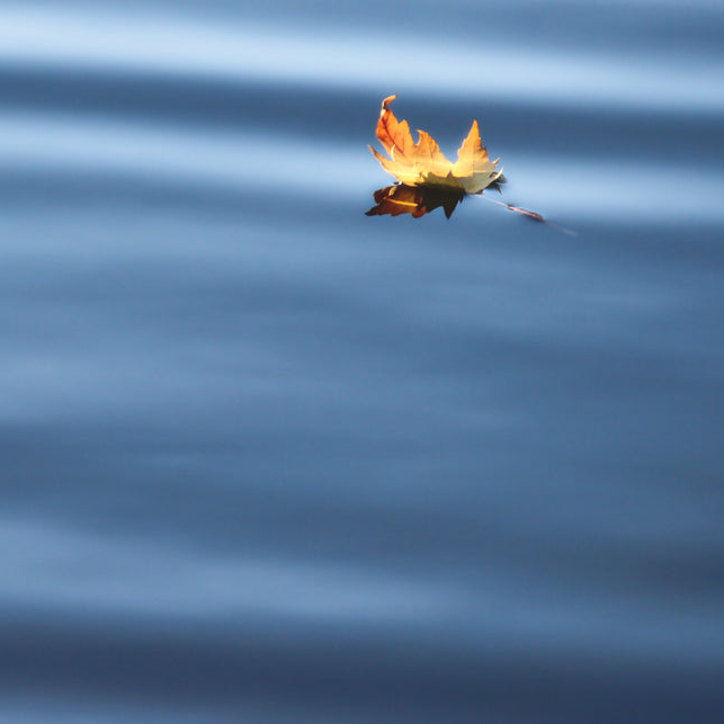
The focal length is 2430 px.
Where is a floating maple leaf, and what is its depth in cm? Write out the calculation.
Location: (431, 157)
Endpoints: (375, 135), (500, 180)
Size in the image = √((500 - 375)² + (180 - 135)²) = 133 px
Real size ≈ 8.0 cm
Distance from the camera = focal length · real size / size in the image = 2430 · 8.0 / 133 = 146.2 cm
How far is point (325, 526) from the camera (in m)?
1.229
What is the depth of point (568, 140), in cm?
149.3
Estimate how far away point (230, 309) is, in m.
1.352
